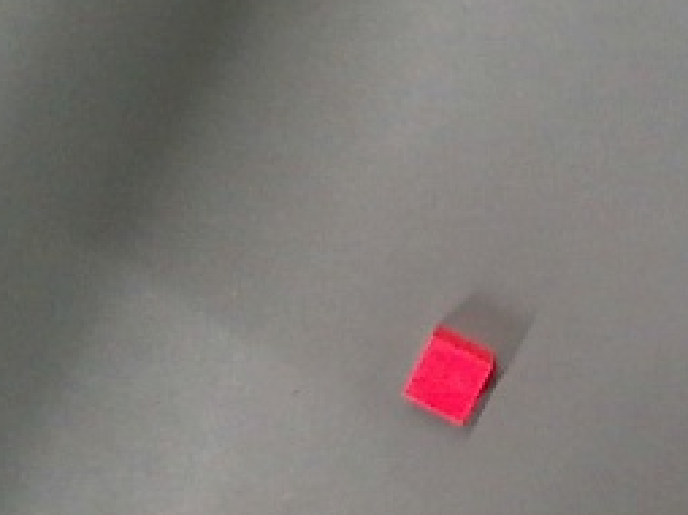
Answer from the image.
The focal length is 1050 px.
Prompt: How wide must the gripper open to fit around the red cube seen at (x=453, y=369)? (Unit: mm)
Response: 38 mm.

